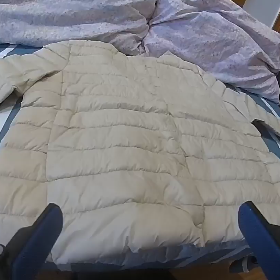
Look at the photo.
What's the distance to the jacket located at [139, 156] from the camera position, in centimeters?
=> 27.1 cm
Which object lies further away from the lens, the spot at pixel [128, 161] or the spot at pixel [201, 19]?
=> the spot at pixel [201, 19]
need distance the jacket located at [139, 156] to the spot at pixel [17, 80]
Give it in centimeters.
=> 26.2 cm
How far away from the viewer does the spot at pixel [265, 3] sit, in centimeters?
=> 64.9 cm
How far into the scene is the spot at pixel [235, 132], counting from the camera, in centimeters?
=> 40.7 cm
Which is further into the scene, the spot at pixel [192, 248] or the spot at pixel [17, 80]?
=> the spot at pixel [17, 80]
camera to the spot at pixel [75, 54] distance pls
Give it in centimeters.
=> 47.4 cm
